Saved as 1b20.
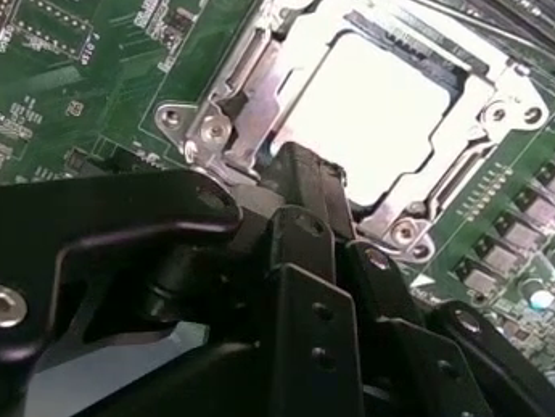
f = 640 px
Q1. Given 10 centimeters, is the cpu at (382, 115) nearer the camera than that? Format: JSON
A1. {"answer": false}

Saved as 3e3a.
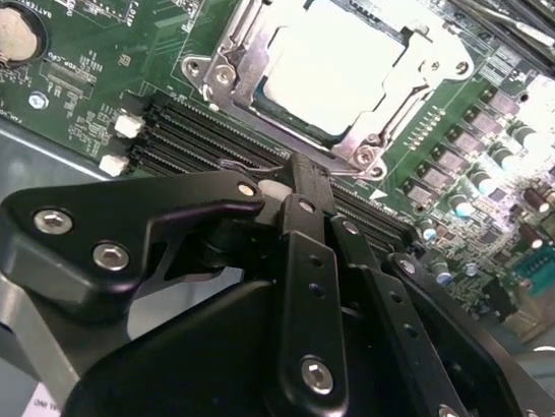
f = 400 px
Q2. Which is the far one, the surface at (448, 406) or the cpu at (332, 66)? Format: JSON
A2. {"answer": "cpu at (332, 66)"}

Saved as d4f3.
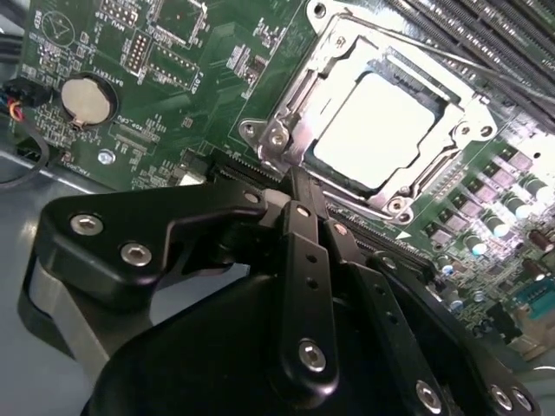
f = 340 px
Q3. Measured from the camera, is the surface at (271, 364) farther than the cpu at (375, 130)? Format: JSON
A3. {"answer": false}

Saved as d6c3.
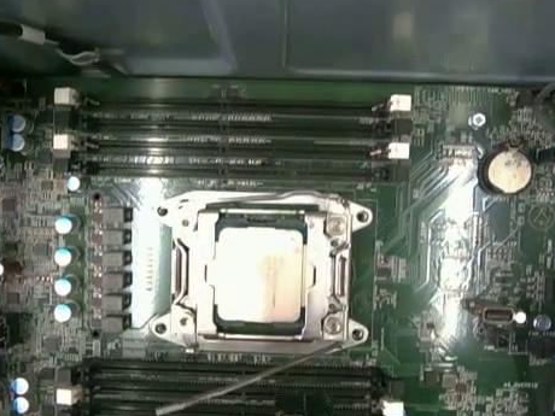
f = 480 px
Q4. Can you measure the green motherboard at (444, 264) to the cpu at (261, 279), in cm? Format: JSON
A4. {"answer_cm": 9}

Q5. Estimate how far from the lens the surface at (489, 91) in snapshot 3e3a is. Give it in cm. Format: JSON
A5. {"answer_cm": 17}

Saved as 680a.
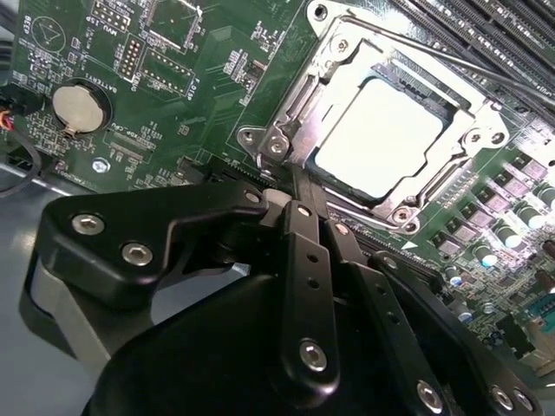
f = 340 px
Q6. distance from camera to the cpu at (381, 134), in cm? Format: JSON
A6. {"answer_cm": 14}

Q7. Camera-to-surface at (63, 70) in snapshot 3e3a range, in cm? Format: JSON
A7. {"answer_cm": 17}

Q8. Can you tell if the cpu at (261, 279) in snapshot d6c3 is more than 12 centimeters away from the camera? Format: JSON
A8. {"answer": true}

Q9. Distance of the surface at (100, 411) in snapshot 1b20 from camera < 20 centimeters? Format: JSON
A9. {"answer": true}

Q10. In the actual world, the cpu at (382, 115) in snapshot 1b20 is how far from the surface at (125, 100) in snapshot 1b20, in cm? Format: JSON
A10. {"answer_cm": 8}

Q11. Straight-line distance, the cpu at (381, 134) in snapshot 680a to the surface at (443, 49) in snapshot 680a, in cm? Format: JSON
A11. {"answer_cm": 4}

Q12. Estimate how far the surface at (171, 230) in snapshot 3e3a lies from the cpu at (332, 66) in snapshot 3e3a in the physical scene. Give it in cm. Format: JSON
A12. {"answer_cm": 10}

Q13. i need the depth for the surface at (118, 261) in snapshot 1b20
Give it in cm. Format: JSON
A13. {"answer_cm": 9}

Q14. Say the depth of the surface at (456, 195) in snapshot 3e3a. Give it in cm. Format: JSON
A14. {"answer_cm": 20}

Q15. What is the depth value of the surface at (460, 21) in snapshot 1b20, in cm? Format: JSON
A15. {"answer_cm": 18}

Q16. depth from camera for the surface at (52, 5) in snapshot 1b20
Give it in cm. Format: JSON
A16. {"answer_cm": 17}

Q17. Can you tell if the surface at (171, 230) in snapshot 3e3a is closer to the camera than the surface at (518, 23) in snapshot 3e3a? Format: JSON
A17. {"answer": true}

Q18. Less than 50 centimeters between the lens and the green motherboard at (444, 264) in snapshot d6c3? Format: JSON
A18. {"answer": true}

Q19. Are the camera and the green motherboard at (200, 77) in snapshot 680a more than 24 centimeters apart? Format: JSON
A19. {"answer": false}

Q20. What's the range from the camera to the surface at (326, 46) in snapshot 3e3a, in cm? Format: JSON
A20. {"answer_cm": 15}

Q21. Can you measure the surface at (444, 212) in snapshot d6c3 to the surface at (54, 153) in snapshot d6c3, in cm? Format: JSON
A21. {"answer_cm": 18}

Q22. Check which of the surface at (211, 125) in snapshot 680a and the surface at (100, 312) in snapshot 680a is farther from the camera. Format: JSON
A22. {"answer": "surface at (211, 125) in snapshot 680a"}

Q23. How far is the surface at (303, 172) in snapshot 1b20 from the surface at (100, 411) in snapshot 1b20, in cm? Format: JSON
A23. {"answer_cm": 8}

